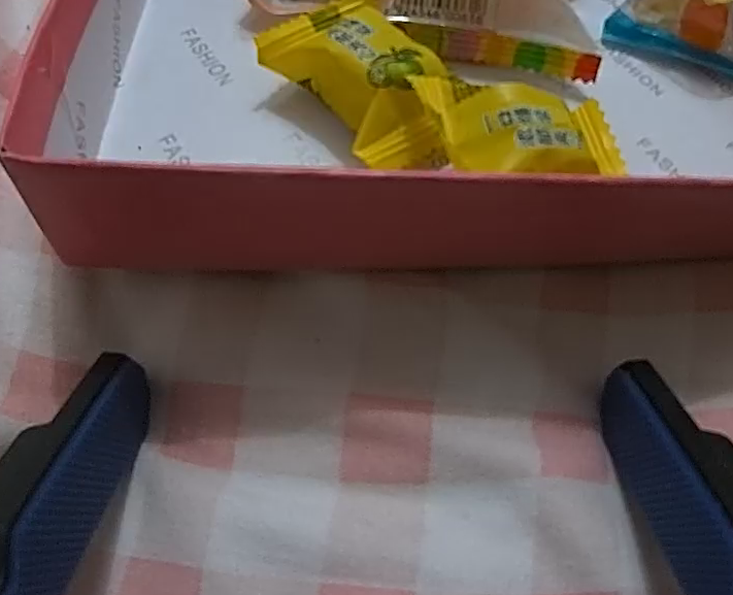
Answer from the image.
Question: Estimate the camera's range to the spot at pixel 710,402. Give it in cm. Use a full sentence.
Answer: Looking through the camera, the spot at pixel 710,402 is about 11.0 centimeters away.

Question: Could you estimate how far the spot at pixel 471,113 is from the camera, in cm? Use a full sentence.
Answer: In camera coordinates, the spot at pixel 471,113 has a depth of 10.6 centimeters.

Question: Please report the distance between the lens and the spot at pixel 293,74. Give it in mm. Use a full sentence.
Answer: The spot at pixel 293,74 has a depth from the camera of 122 millimeters.

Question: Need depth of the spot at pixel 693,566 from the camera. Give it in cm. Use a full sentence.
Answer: From the viewpoint of this photo, the spot at pixel 693,566 is 7.7 centimeters away.

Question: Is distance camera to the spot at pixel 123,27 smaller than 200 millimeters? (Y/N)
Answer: Y

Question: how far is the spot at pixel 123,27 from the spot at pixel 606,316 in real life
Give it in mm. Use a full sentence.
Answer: The 3D distance between the spot at pixel 606,316 and the spot at pixel 123,27 comes to 126 millimeters.

